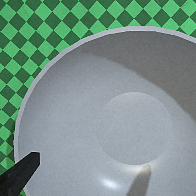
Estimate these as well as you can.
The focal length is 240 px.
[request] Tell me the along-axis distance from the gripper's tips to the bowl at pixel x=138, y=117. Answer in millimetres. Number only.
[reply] 65
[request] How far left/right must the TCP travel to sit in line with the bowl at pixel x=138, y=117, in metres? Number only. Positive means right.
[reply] 0.018
